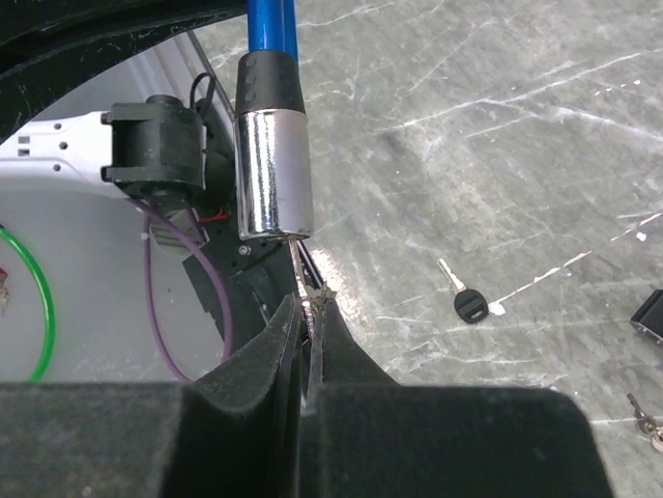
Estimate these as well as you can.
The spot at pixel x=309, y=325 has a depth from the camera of 114 millimetres.
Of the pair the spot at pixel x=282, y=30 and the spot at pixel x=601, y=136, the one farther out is the spot at pixel x=601, y=136.
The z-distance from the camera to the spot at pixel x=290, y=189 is 137 millimetres.
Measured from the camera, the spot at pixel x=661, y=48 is 365 millimetres away.
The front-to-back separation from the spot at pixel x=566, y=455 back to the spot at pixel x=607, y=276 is 334 millimetres.
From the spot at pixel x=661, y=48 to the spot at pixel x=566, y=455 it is 457 millimetres.
